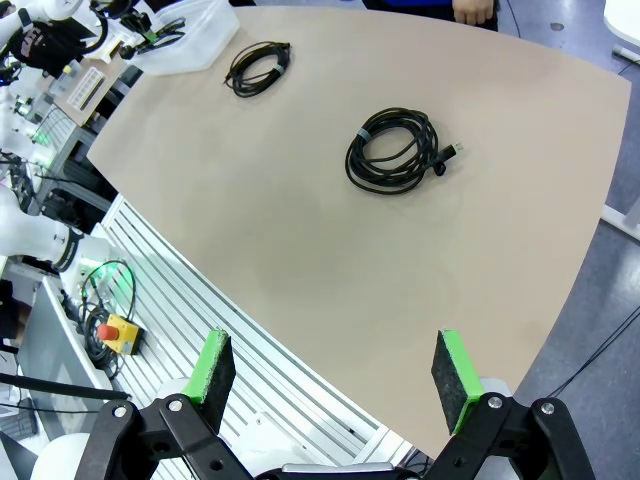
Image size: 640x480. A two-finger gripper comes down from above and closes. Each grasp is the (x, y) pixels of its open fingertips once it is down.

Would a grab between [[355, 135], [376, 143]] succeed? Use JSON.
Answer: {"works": true}

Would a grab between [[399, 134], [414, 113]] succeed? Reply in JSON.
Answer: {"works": true}

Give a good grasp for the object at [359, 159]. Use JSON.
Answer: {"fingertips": [[397, 146], [424, 192]]}

